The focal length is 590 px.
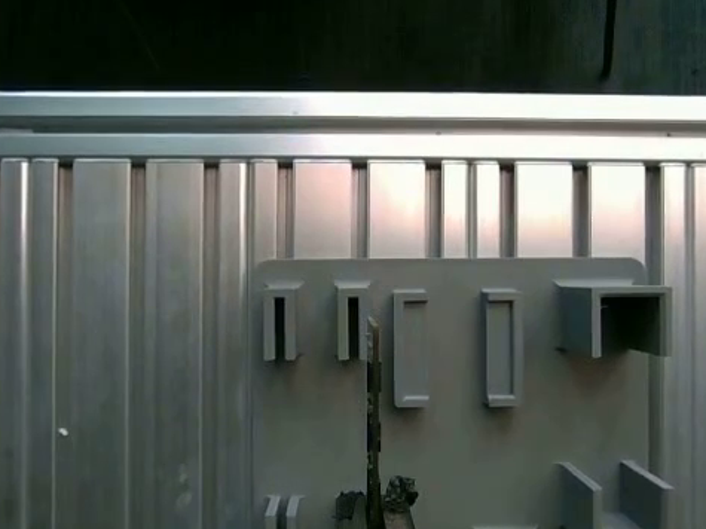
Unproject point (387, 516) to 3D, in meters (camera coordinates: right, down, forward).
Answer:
(0.008, 0.062, 0.145)

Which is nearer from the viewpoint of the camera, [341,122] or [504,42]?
[341,122]

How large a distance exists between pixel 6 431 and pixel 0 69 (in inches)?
41.91

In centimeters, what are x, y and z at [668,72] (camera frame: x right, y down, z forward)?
(61.3, -37.5, 116.3)

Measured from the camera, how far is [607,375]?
0.314 m

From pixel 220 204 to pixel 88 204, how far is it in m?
0.071

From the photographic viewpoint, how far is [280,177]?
0.318 meters

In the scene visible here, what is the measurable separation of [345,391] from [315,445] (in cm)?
3.2

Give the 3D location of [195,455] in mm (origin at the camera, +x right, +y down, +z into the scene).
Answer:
(-84, 102, 310)

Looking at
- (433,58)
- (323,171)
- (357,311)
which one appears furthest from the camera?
(433,58)

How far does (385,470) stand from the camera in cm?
30.7

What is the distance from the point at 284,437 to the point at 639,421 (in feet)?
0.616

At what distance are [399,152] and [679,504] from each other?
9.50 inches

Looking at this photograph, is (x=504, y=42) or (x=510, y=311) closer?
(x=510, y=311)

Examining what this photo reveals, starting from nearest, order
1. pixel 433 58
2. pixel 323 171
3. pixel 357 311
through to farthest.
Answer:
pixel 357 311
pixel 323 171
pixel 433 58

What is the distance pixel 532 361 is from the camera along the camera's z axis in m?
0.312

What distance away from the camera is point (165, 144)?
0.313 metres

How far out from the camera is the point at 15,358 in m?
0.306

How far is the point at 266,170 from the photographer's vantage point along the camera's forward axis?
1.034ft

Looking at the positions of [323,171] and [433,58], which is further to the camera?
[433,58]

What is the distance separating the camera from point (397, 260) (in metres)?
0.310

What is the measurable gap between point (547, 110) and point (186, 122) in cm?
19.5

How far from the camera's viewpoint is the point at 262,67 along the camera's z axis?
1.130m
